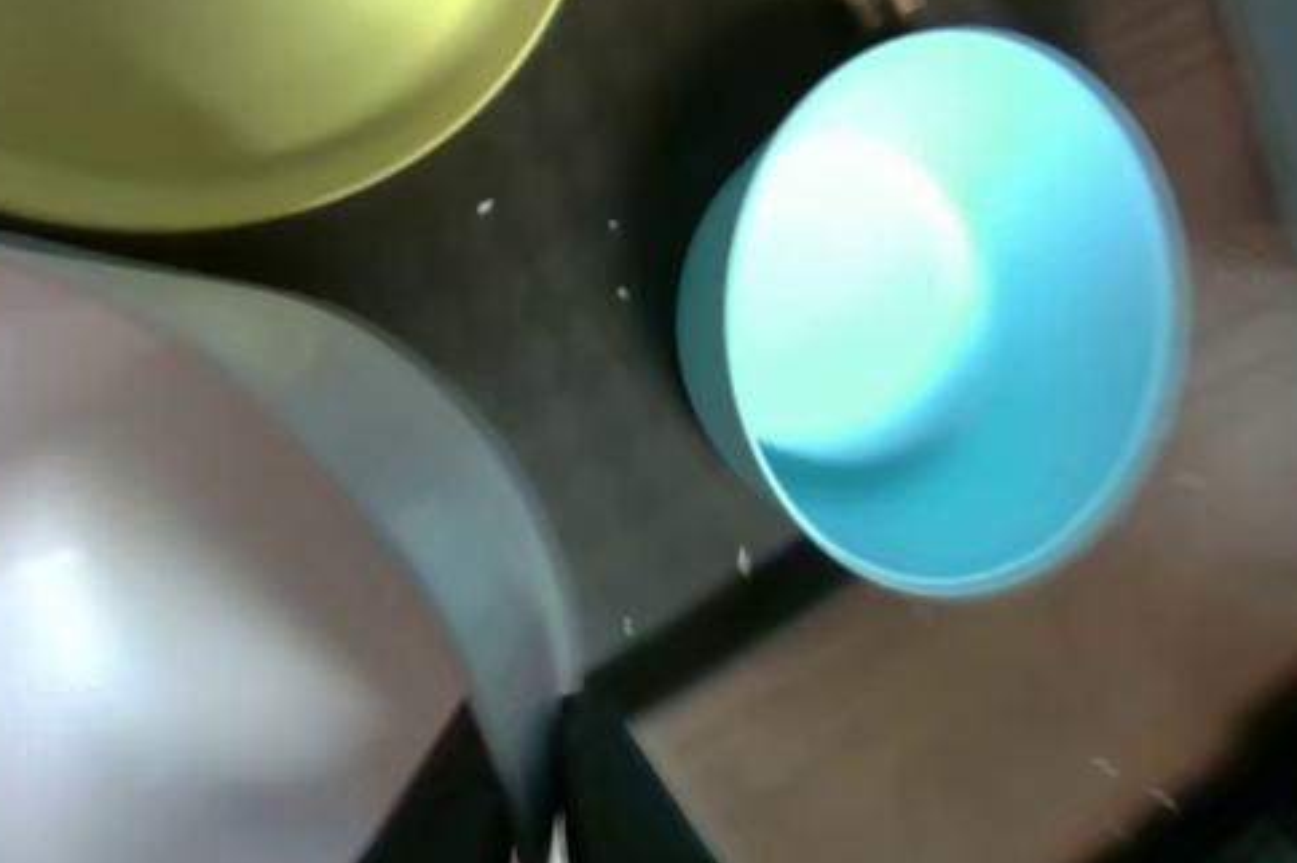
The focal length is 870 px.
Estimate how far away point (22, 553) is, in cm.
13.1
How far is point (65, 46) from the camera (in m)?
0.168
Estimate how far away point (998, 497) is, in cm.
20.4
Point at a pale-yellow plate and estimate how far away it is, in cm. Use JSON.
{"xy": [95, 84], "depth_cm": 17.0}
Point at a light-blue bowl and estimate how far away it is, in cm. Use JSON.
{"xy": [933, 330], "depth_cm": 23.2}
